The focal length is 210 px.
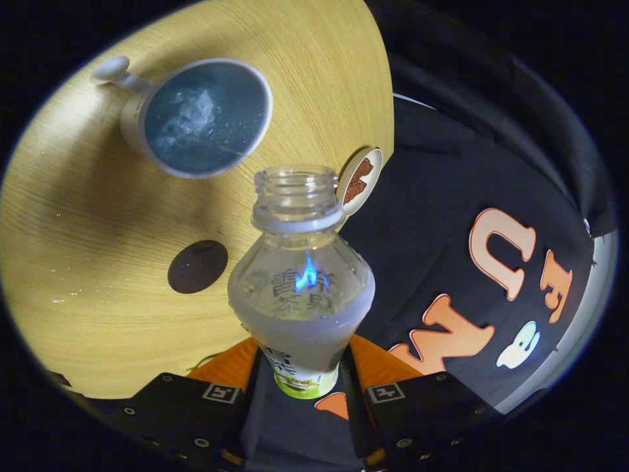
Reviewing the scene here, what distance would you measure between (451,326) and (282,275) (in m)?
0.678

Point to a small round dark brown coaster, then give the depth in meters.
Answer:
(198, 267), 0.273 meters

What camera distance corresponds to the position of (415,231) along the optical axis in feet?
2.124

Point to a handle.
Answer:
(113, 69)

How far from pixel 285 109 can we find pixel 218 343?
629 mm

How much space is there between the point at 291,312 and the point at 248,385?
0.053m

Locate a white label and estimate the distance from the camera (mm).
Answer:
(301,339), 74 mm

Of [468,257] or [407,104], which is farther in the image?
[407,104]

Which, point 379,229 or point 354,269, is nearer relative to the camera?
point 354,269

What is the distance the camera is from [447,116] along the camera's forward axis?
0.691 m

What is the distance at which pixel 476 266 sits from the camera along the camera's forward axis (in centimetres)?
54.8

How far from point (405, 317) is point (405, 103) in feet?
3.489

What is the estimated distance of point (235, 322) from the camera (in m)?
0.484

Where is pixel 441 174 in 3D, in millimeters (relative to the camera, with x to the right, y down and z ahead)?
(489, -274, 690)

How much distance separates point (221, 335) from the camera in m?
0.464

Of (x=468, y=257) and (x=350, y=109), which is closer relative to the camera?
(x=350, y=109)

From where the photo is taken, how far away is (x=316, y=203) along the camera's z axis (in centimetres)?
7.2

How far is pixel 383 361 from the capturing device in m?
0.092

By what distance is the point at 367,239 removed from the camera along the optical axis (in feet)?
2.232

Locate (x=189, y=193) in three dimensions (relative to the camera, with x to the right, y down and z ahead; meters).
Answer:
(-0.134, -0.054, 0.201)
